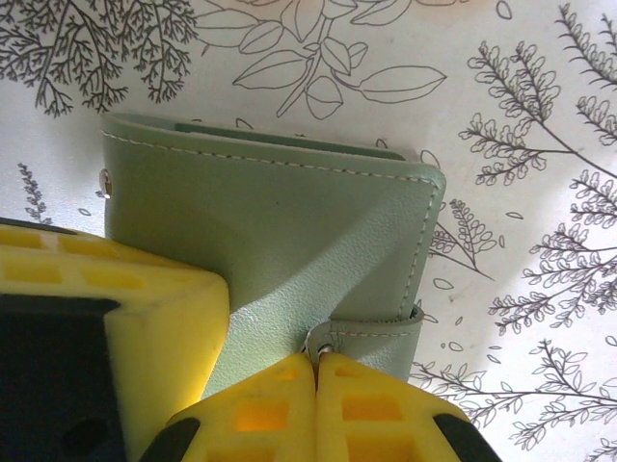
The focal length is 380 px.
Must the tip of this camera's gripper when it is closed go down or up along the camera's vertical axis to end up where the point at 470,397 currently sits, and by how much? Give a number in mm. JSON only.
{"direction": "down", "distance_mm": 21}

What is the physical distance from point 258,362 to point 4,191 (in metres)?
0.08

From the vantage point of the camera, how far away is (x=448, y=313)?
0.374 feet

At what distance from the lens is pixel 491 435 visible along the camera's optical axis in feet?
0.44

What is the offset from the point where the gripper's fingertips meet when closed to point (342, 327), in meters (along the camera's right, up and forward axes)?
(0.007, 0.011, 0.002)

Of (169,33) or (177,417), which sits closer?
(177,417)

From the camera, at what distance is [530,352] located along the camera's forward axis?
0.12 meters

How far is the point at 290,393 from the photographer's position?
0.234ft

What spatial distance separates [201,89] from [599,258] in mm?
119

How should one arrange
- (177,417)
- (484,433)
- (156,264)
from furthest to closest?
1. (484,433)
2. (156,264)
3. (177,417)

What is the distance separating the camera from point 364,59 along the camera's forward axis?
0.09 meters

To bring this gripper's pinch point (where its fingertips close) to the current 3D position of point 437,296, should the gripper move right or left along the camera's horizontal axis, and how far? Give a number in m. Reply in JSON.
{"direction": "right", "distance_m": 0.036}

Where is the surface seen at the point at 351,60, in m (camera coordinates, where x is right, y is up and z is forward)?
(0.009, 0.040, 0.088)

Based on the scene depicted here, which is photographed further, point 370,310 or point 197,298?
point 370,310

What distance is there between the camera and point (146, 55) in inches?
3.42

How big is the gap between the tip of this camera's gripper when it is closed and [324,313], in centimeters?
1.5

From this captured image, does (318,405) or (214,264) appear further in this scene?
(214,264)

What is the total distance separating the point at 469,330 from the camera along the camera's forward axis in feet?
0.38

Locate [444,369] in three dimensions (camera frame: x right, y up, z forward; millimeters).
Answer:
(43, -45, 122)

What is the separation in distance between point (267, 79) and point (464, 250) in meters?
0.07

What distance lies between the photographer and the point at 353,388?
7.3 cm

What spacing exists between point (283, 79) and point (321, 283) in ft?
0.16

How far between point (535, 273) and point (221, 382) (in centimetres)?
9.6

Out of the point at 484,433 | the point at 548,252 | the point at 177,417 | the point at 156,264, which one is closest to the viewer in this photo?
the point at 177,417

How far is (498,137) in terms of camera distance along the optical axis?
9.5 centimetres

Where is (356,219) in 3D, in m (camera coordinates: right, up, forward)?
(0.010, 0.003, 0.088)

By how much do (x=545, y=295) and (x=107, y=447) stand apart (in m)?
0.12
